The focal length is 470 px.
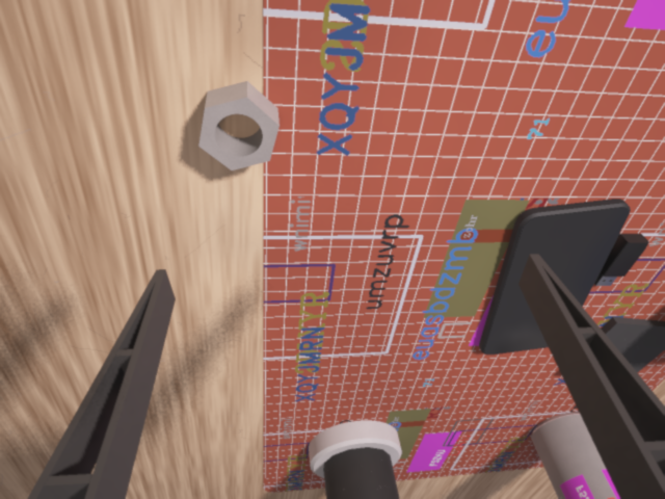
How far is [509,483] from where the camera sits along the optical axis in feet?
1.987

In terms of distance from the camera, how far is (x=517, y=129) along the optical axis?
0.793 ft

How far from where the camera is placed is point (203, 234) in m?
0.263

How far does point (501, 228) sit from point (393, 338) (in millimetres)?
119

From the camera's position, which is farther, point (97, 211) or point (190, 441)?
point (190, 441)

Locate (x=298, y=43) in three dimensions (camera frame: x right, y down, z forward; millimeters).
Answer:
(-14, -88, 199)

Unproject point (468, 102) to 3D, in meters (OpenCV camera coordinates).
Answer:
(0.066, -0.072, 0.228)

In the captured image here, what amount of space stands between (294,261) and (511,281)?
146mm

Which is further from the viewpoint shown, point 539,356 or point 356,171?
point 539,356

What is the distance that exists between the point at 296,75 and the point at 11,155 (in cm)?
13.8

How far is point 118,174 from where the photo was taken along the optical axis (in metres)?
0.231

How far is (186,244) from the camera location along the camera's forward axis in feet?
0.875

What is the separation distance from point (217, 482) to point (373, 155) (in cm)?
41.1

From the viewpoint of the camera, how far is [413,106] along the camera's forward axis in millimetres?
226

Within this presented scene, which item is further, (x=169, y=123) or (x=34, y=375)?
(x=34, y=375)

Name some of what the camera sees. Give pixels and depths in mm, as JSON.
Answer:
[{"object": "tile", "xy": [636, 339], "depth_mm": 387}, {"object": "can", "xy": [572, 458], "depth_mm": 448}, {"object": "plug", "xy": [621, 257], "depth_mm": 307}, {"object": "phone", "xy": [565, 250], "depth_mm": 298}, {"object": "nut", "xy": [233, 146], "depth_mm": 218}]

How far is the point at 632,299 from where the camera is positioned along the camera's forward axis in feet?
1.177

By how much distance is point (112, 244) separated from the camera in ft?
0.853
